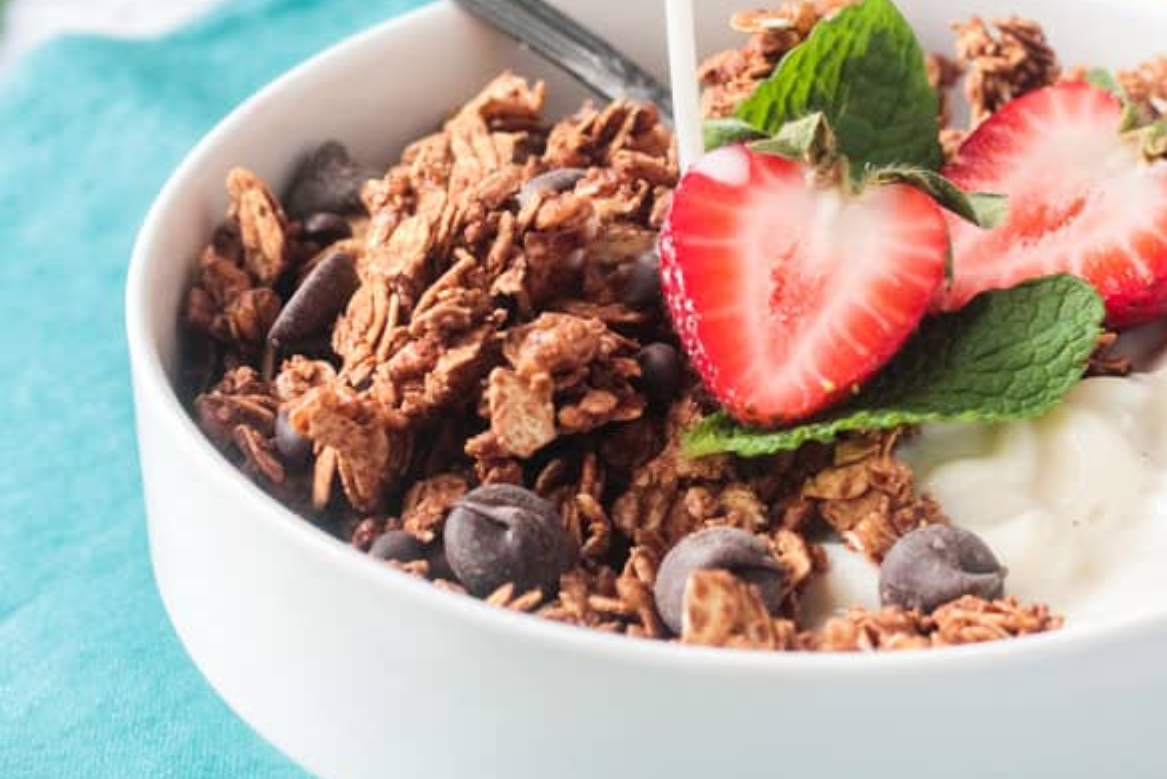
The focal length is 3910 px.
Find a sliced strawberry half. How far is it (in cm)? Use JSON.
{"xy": [795, 281], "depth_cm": 41.4}
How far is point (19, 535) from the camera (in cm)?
46.0
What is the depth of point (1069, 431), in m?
0.409
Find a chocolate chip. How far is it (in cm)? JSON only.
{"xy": [507, 541], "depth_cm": 39.4}
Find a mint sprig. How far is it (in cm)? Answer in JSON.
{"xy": [951, 373], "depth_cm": 41.6}
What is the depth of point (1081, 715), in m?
0.367
